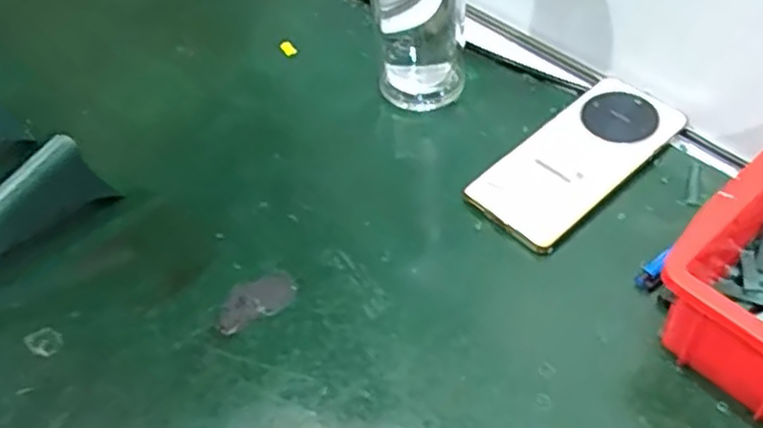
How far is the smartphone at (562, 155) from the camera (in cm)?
50.5
